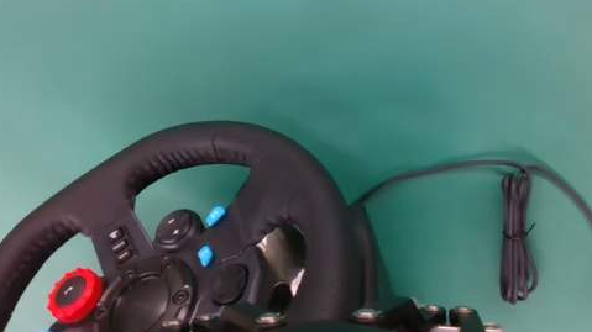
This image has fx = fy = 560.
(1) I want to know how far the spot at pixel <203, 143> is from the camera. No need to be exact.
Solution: about 0.38 m
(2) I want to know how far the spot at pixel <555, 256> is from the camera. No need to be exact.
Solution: about 0.44 m
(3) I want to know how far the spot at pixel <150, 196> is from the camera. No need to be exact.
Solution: about 0.50 m
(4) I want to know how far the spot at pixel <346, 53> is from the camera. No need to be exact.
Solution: about 0.45 m
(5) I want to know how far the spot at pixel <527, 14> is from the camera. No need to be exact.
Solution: about 0.42 m
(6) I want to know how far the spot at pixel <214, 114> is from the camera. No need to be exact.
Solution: about 0.48 m
